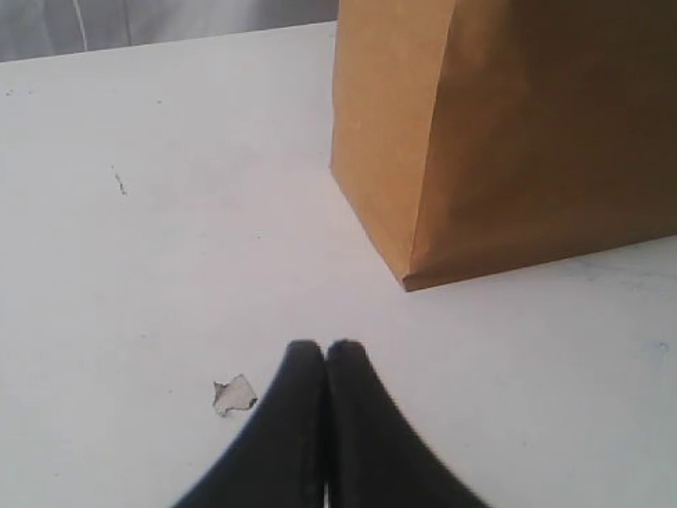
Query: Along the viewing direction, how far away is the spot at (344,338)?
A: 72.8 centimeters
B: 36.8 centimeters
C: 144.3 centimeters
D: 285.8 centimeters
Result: B
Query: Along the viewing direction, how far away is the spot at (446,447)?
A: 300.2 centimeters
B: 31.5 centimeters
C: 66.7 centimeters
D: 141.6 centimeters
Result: B
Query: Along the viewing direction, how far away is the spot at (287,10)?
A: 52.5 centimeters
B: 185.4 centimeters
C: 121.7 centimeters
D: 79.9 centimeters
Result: D
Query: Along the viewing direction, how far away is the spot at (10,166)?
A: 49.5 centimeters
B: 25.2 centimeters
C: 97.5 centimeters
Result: A
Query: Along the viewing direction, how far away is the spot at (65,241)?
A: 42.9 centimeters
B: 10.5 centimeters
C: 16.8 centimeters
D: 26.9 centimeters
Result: A
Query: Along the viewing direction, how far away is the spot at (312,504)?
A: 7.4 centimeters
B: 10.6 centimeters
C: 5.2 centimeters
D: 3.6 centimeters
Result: A
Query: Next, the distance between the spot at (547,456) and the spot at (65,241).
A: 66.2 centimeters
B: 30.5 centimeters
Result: B
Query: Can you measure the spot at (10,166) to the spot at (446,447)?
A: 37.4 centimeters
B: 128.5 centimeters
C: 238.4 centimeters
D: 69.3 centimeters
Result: A
